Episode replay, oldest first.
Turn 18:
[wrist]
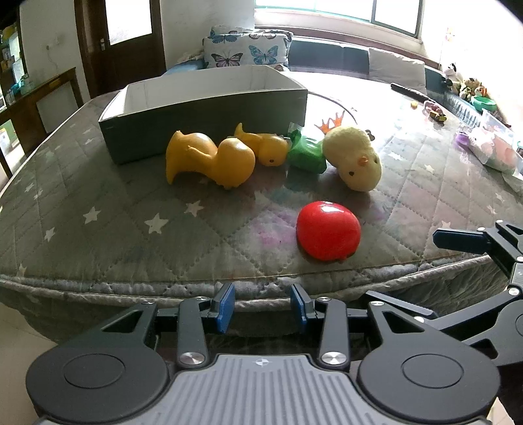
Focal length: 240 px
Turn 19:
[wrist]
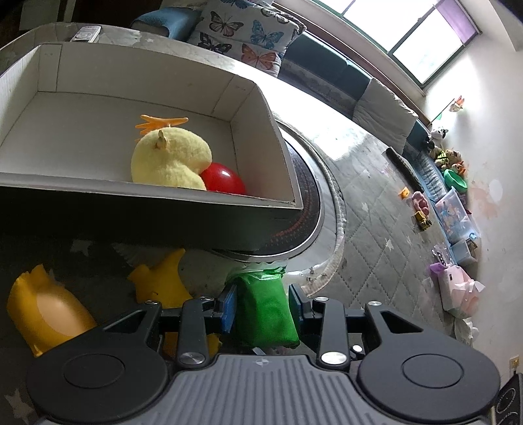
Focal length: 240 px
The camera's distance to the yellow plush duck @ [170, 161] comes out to 6.1 inches.
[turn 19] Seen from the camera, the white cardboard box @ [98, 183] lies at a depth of 4.0 inches.
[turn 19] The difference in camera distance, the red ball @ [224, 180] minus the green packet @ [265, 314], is 2.1 inches.
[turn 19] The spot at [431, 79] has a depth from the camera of 79.2 inches.
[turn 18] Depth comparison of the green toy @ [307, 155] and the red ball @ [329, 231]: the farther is the green toy.
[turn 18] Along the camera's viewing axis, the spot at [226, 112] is 11.0 inches out.
